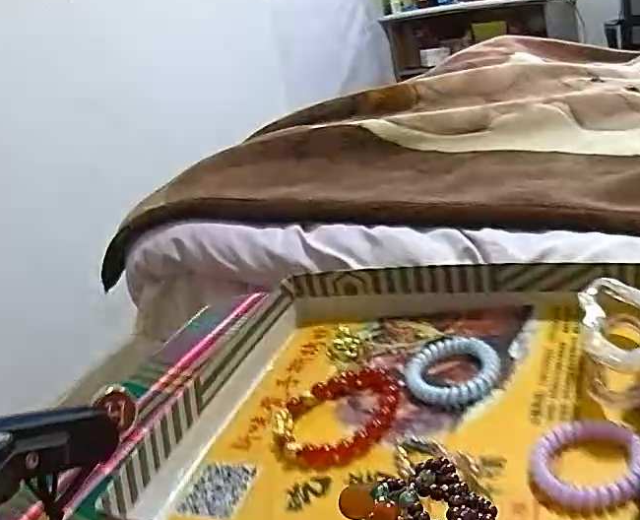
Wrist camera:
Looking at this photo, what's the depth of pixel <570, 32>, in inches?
About 92.5 inches
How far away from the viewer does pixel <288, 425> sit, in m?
About 0.325 metres
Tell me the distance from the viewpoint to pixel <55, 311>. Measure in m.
About 1.417 metres
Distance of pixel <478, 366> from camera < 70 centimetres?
Yes
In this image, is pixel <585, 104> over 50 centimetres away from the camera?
Yes
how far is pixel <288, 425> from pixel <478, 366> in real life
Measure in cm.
About 11.1 centimetres
